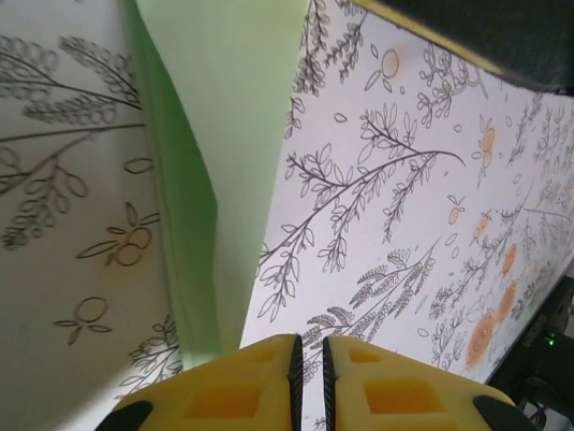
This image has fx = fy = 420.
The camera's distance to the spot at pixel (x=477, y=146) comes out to 7.6 inches.
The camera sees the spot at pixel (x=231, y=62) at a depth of 3.6 inches.
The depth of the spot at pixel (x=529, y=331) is 13.7 inches.
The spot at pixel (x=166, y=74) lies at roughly 3.3 inches from the camera.
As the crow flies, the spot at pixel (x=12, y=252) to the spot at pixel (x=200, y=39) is 2.1 inches.
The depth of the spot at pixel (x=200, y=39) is 3.4 inches.
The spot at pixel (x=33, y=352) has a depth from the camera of 3.2 inches.
